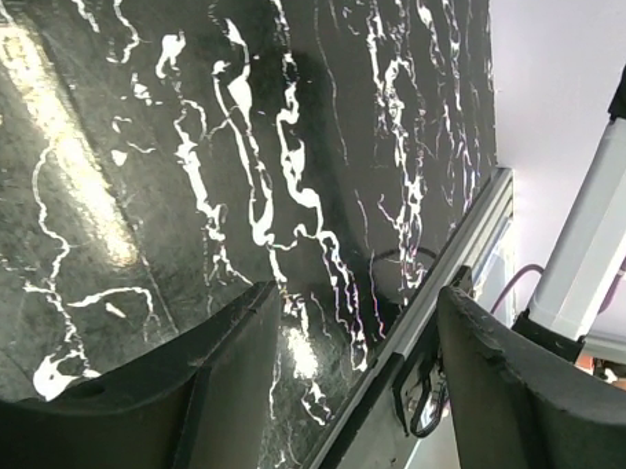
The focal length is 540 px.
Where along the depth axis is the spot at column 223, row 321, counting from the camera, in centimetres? 11.3 centimetres
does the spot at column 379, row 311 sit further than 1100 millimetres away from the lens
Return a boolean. false
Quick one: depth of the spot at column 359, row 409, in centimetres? 45.2 centimetres
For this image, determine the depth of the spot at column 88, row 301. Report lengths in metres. 0.226 metres
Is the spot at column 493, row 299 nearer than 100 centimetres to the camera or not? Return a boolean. true
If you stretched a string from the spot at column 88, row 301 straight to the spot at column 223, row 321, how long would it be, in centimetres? 13.4 centimetres
